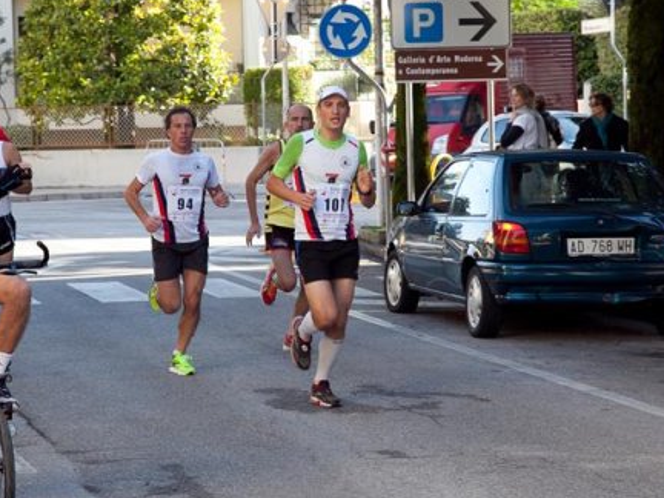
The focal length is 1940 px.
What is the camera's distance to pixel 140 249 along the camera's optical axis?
25.1 m

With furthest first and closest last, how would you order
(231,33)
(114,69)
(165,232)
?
(231,33), (114,69), (165,232)

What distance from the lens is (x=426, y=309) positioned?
56.5 ft

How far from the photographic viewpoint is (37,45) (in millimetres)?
47598

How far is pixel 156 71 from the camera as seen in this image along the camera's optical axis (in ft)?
153

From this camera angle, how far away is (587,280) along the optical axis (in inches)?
559

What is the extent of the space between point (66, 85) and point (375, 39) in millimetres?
22712

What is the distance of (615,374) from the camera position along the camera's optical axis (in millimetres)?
12568

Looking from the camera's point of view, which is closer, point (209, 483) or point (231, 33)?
point (209, 483)

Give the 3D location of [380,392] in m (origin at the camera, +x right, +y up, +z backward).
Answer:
(0.29, -0.87, -11.72)

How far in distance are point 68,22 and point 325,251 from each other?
36.3 meters

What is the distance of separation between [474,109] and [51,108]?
48.4 ft

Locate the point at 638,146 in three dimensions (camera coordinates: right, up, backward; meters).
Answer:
(2.92, 0.97, -18.46)

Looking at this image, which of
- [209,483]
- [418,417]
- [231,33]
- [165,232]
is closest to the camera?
[209,483]

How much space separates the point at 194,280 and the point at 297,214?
1.64 metres

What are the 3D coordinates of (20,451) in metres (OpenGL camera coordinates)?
(-1.57, -1.02, -9.77)

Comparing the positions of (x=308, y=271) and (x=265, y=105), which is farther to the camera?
(x=265, y=105)

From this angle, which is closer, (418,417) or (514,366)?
(418,417)

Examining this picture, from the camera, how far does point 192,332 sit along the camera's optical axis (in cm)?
1275

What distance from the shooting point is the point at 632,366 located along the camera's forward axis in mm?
13007

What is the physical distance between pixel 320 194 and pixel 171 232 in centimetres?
174

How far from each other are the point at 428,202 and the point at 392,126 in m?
18.2

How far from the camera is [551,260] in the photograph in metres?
14.2
